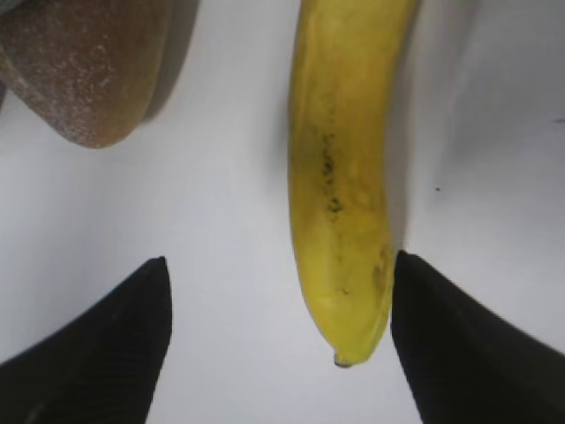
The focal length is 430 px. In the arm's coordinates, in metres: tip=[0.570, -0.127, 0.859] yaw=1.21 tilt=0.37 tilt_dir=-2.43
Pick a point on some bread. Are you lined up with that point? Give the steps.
Bread: at (89, 71)
Where the gripper would land: (307, 247)
Offset right in the image ≈ -0.071 m
Offset up in the image ≈ 0.058 m
Image right, in the arm's axes = (cos(yaw), sin(yaw)) = (cos(1.21), sin(1.21)) = (0.353, 0.936)
Image up, in the arm's axes = (-sin(yaw), cos(yaw)) = (-0.936, 0.353)
Move = offset right * image right + offset up * image up = -0.071 * (0.353, 0.936) + 0.058 * (-0.936, 0.353) = (-0.079, -0.046) m
Goal = tip + move = (0.570, -0.127) + (-0.079, -0.046) = (0.491, -0.173) m
Distance to move = sqrt((-0.079)^2 + (-0.046)^2) = 0.091 m
Lined up (within 0.02 m)? 0.091 >= 0.02, so no
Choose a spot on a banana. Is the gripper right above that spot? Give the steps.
Banana: at (344, 177)
Where the gripper would land: (307, 247)
Offset right in the image ≈ 0.013 m
Offset up in the image ≈ 0.026 m
Image right, in the arm's axes = (cos(yaw), sin(yaw)) = (cos(1.21), sin(1.21)) = (0.353, 0.936)
Image up, in the arm's axes = (-sin(yaw), cos(yaw)) = (-0.936, 0.353)
Move = offset right * image right + offset up * image up = 0.013 * (0.353, 0.936) + 0.026 * (-0.936, 0.353) = (-0.020, 0.021) m
Goal = tip + move = (0.570, -0.127) + (-0.020, 0.021) = (0.550, -0.106) m
Distance to move = sqrt((-0.020)^2 + 0.021^2) = 0.029 m
Lined up (within 0.02 m)? 0.029 >= 0.02, so no
